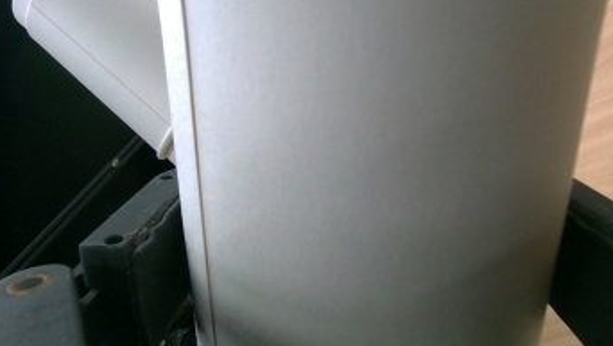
further back: point x=346, y=325 or point x=58, y=248: point x=58, y=248
further back: point x=563, y=287 or point x=113, y=171: point x=113, y=171
point x=40, y=169 distance from viewpoint (m): 1.225
depth reading for point x=565, y=282 (m): 0.076
